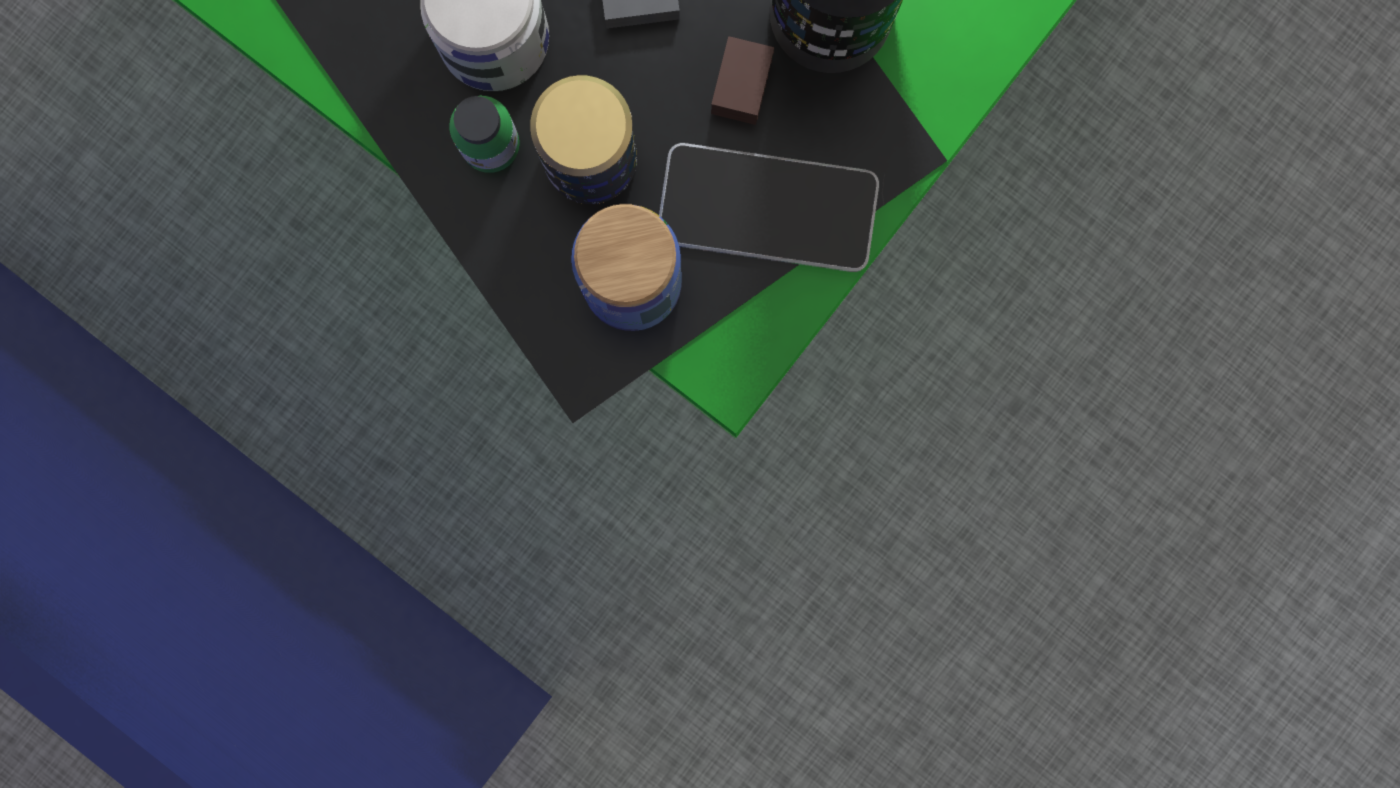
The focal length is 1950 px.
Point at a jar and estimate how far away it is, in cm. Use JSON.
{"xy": [628, 266], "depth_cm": 122.4}
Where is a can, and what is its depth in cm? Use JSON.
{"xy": [585, 139], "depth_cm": 125.7}
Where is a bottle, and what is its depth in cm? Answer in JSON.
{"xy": [484, 133], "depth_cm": 129.3}
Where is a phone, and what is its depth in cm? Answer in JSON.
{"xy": [769, 207], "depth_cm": 136.9}
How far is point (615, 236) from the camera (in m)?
1.226
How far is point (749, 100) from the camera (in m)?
1.348
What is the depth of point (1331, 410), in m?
2.134
